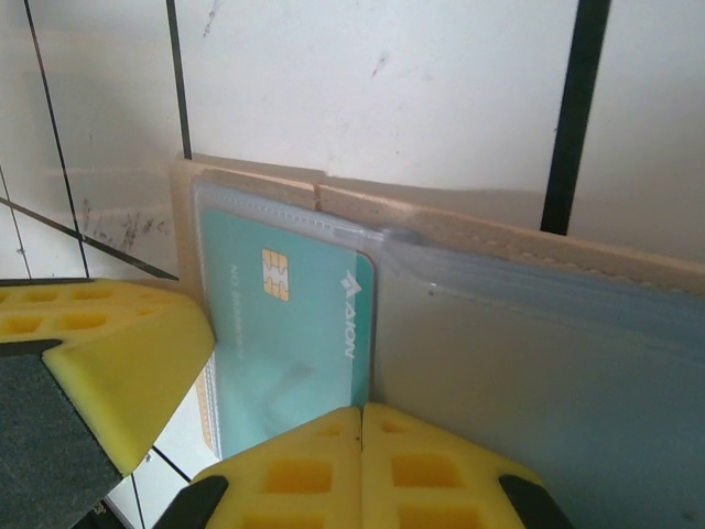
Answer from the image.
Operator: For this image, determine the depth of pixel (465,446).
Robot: 0.071 m
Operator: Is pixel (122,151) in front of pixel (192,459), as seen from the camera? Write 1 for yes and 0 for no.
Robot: 1
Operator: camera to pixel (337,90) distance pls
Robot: 0.084 m
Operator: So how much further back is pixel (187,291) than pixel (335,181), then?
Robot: 0.050 m
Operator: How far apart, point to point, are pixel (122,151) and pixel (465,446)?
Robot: 0.140 m
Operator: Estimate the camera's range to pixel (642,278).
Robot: 0.059 m
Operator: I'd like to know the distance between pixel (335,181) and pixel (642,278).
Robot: 0.057 m
